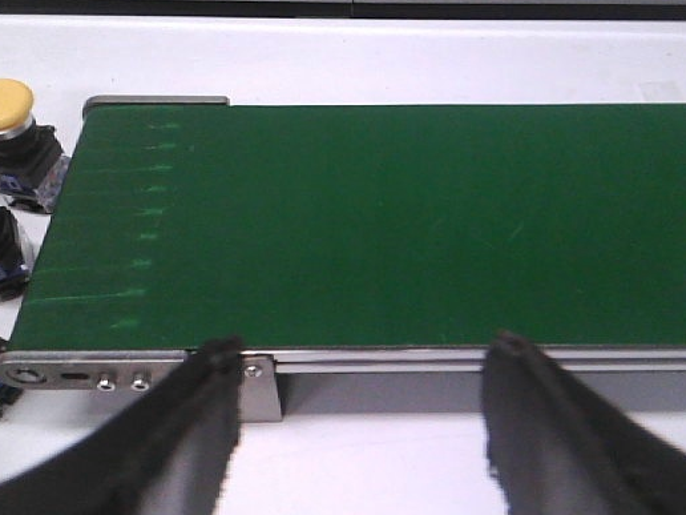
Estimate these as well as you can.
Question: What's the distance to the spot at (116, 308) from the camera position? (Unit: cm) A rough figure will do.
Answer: 29 centimetres from the camera.

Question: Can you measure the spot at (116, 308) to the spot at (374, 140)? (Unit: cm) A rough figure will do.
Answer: Around 15 centimetres.

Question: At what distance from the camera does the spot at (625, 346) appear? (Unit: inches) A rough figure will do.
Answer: It's 11 inches away.

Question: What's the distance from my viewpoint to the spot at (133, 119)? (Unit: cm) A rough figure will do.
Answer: I'd say 35 centimetres.

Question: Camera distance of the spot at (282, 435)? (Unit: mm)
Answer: 327 millimetres or so.

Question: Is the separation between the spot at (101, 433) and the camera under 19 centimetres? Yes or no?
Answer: yes

